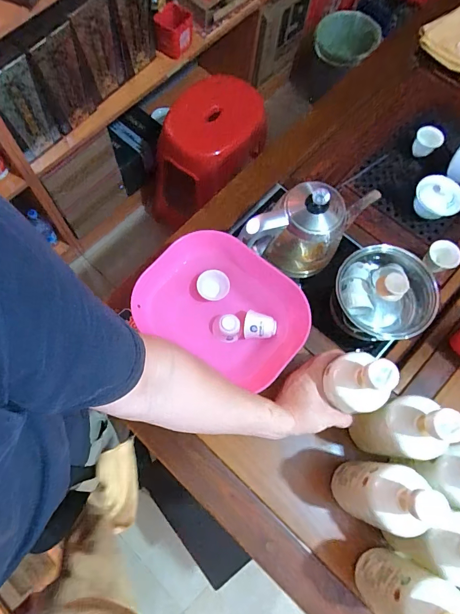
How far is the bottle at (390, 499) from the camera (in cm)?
49.3
